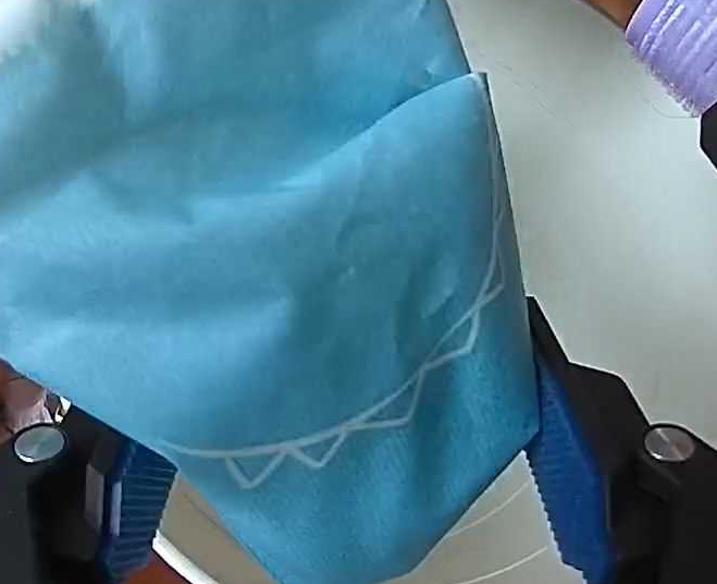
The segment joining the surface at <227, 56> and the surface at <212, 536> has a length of 152 mm.
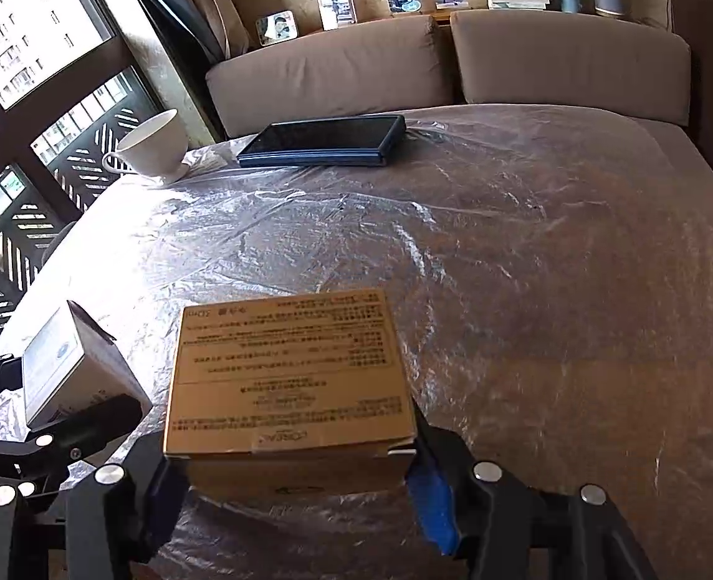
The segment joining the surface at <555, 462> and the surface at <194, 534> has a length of 171 mm.
